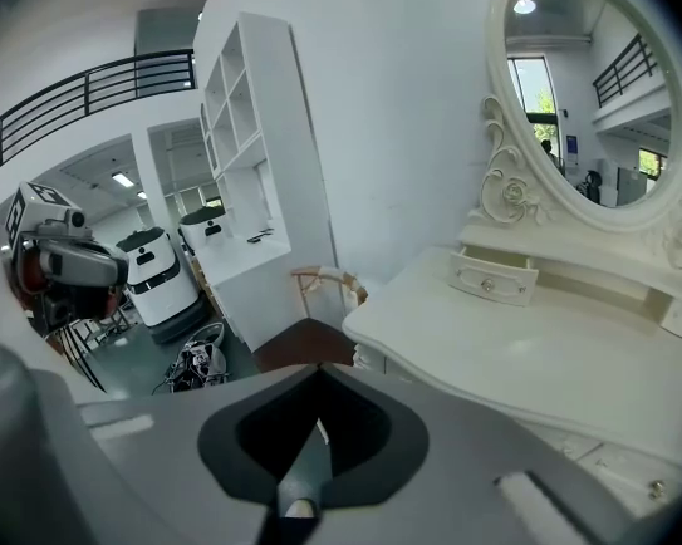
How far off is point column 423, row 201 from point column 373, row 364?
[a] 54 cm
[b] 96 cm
a
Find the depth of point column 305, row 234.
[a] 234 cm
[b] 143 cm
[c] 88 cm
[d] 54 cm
c
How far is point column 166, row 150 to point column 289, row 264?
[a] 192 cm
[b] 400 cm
b
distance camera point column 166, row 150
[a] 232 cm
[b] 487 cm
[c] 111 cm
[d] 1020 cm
a
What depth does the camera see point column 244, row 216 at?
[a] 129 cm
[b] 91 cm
a
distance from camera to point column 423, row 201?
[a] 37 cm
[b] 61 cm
b
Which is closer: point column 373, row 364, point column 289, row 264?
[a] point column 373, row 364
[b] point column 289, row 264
a
